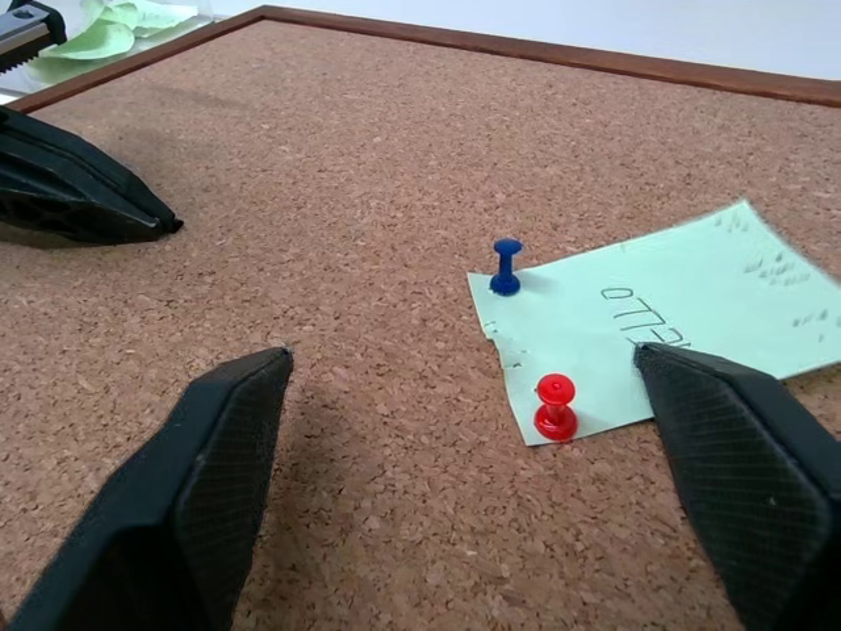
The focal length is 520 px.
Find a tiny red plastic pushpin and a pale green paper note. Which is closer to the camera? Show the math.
Tiny red plastic pushpin: at (553, 406), depth: about 9.3 cm
Pale green paper note: at (670, 322), depth: about 11.7 cm
Comparison: 9.3 < 11.7
Closer to the camera: tiny red plastic pushpin
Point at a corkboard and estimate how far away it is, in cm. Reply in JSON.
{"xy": [329, 158], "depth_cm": 18.7}
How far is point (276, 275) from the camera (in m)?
0.143
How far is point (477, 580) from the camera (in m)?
0.083
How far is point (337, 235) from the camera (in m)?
0.153
